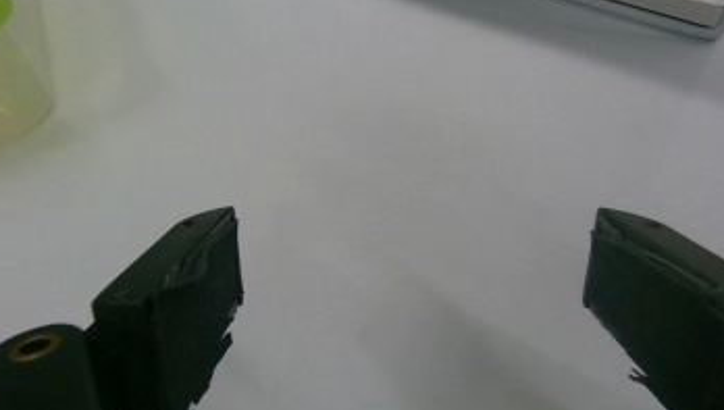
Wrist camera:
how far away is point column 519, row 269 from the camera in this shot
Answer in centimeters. Point column 519, row 269 sits about 14.4 centimeters away.
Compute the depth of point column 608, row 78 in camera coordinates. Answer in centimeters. Point column 608, row 78 sits about 18.8 centimeters away.
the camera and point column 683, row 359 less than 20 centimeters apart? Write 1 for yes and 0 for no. 1
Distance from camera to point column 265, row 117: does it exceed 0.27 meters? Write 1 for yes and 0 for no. 0
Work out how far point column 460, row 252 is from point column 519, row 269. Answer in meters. 0.019 meters or so.
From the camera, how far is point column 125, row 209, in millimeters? Approximately 170 millimeters.
